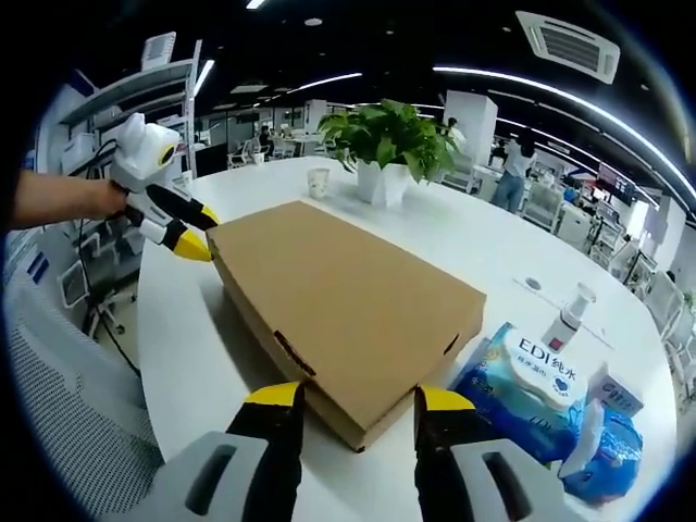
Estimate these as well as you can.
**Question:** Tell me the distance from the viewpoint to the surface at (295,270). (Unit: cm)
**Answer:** Approx. 17.3 centimetres.

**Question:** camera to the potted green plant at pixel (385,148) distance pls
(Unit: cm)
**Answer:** Approx. 44.3 centimetres.

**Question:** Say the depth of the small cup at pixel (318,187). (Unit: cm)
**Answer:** Approx. 63.7 centimetres.

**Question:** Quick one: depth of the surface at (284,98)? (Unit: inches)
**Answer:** Approx. 192.0 inches.

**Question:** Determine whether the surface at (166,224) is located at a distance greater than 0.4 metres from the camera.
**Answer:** No.

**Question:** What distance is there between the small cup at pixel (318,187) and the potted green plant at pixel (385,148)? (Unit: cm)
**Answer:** Approx. 26.5 centimetres.

